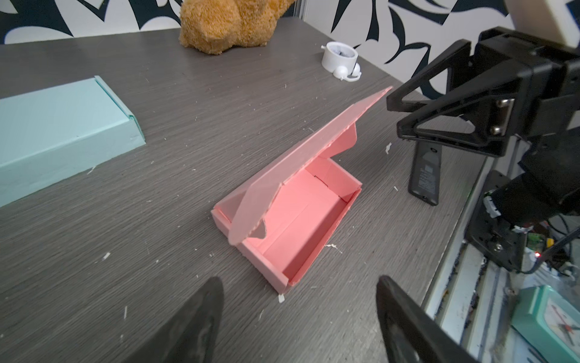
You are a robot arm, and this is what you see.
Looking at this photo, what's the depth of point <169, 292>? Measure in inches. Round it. 8
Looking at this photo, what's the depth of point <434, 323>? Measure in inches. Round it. 3
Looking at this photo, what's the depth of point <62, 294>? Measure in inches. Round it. 7
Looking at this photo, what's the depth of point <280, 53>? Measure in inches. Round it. 21
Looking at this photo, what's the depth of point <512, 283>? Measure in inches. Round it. 10
